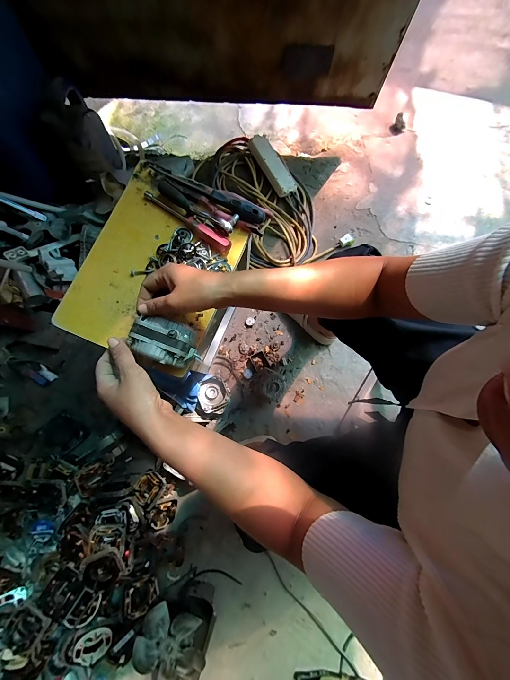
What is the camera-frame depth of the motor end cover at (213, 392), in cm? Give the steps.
Opposite edges: (211, 375), (211, 413)
Real size across the view: about 10.9 cm
Size in pixels = 413 - 375 = 38 px
Focal length: about 270 px
Distance from the camera = focal length * real size / size in pixels = 270 * 10.9 / 38 = 77.4 cm
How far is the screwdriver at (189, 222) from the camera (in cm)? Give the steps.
Opposite edges: (146, 191), (229, 250)
Real size across the view: about 17.8 cm
Size in pixels = sqrt((229 - 146)^2 + (250 - 191)^2) = 102 px
Distance from the camera = focal length * real size / size in pixels = 270 * 17.8 / 102 = 47.1 cm
